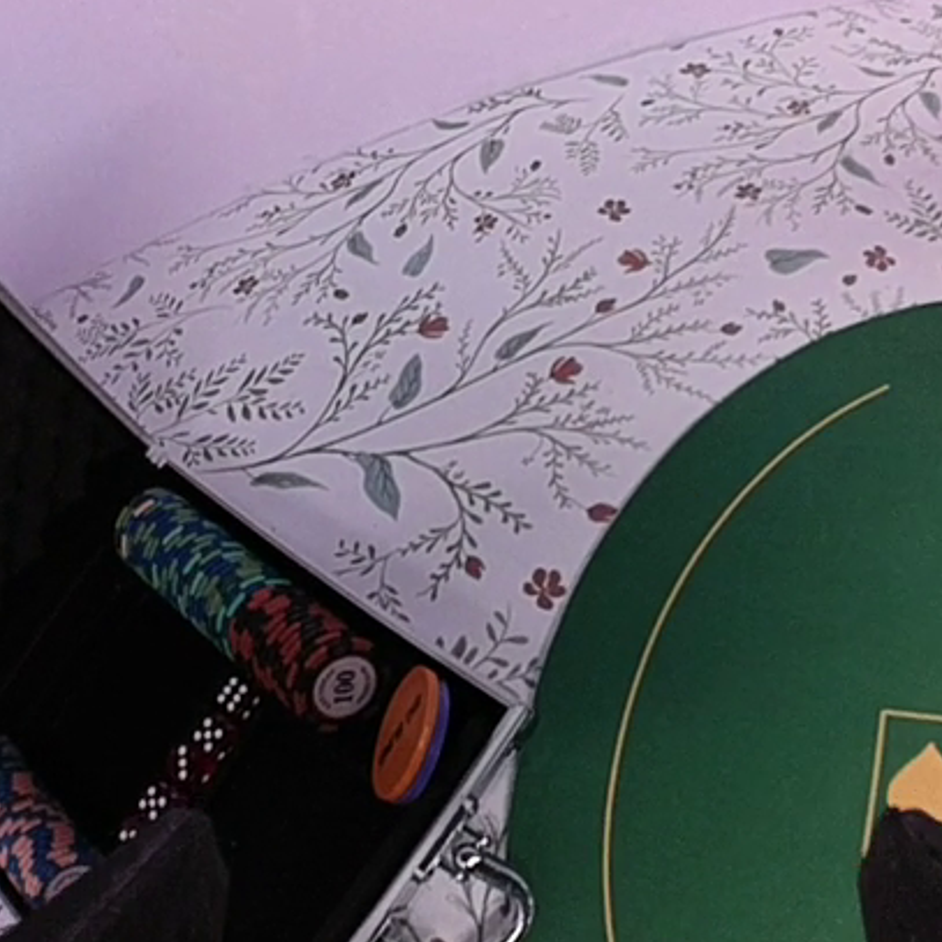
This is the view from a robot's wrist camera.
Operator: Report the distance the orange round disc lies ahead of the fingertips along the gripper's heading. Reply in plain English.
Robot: Approx. 13.1 centimetres.
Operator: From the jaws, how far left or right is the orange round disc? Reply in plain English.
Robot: 4.2 centimetres to the left to line up with the orange round disc.
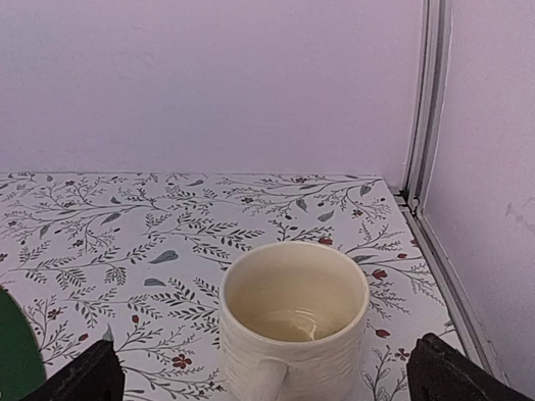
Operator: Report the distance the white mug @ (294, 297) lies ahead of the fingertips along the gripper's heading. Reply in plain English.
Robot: Approx. 11.7 centimetres.
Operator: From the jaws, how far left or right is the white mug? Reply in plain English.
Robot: 2.3 centimetres to the right to line up with the white mug.
